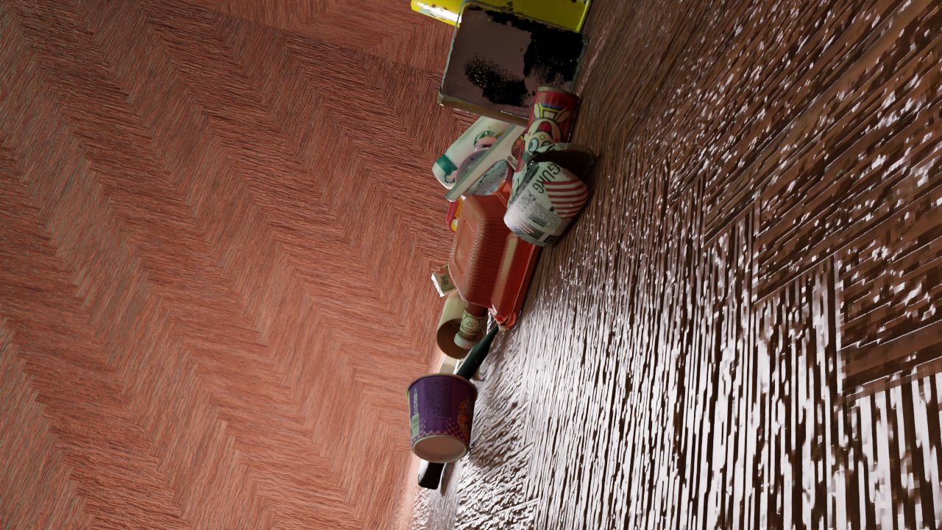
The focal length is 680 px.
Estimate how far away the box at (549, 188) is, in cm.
68.1
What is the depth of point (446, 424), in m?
0.95
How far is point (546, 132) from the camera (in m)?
0.81
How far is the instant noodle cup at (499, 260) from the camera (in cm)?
89.6
